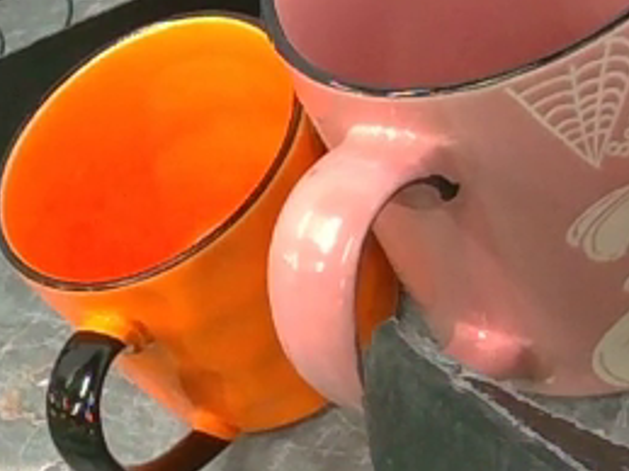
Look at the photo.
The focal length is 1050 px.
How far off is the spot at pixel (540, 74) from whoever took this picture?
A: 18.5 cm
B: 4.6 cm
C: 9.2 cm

A

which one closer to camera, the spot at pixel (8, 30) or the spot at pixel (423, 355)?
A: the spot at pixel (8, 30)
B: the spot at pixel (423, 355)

B

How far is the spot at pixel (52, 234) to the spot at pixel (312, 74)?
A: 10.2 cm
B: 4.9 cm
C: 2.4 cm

A

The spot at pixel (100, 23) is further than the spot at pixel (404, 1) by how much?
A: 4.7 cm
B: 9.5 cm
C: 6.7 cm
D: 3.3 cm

C

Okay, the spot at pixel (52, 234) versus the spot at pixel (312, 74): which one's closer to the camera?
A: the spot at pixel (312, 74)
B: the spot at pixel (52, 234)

A

